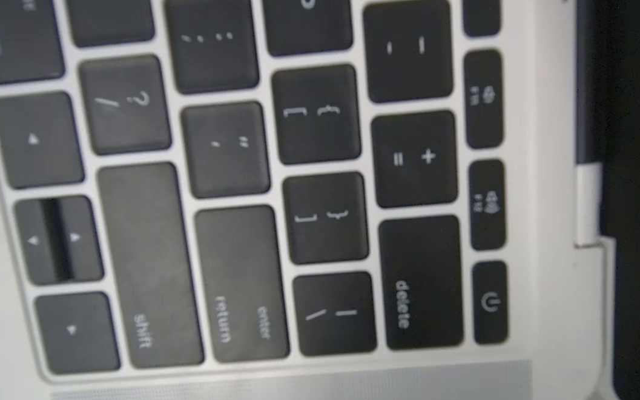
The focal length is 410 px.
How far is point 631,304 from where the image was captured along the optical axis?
0.08m

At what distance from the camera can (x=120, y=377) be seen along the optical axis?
3.86 inches

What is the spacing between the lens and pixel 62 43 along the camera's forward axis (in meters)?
0.09

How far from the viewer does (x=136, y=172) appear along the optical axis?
0.295 feet

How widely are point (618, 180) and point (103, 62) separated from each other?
105mm

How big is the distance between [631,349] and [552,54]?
0.06 meters

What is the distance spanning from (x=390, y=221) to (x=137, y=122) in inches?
2.13

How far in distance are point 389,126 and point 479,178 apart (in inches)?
0.82

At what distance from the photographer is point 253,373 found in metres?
0.09

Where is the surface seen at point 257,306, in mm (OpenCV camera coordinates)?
(-13, 22, 91)

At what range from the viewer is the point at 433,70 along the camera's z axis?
79 mm

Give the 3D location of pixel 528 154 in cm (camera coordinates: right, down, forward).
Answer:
(4.2, -0.9, 7.8)

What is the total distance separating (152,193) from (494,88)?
7.2 cm

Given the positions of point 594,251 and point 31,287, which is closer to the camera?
point 594,251

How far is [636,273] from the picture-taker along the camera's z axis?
75mm

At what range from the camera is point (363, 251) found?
0.281 feet

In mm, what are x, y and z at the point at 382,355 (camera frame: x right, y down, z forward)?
(14, 33, 88)

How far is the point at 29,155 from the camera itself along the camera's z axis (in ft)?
0.30
